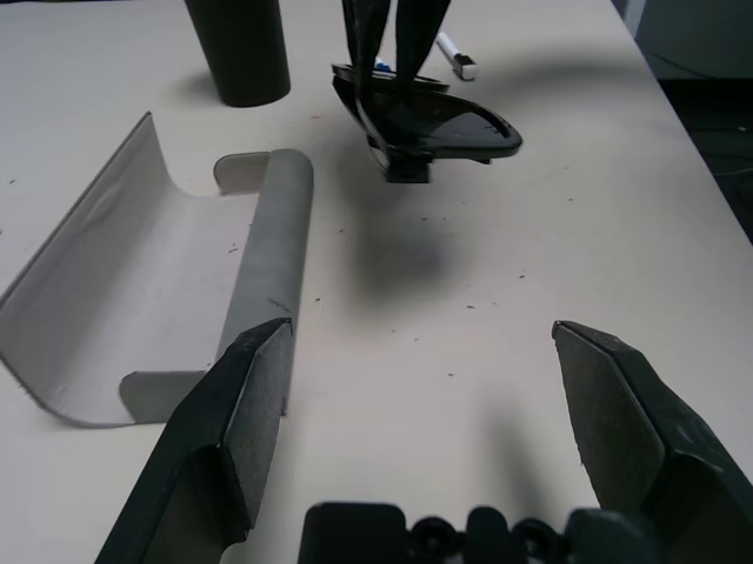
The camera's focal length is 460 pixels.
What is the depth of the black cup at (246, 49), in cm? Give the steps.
Physical size ≈ 6.3 cm
Edge pixels: (205, 55), (284, 44)
Size in pixels = √((284 - 205)² + (55 - 44)²) = 80 px
Depth = focal length × physical size / size in pixels = 460 × 6.3 / 80 = 36.2 cm
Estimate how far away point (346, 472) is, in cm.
15.0
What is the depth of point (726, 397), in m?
0.161
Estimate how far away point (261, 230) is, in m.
0.209
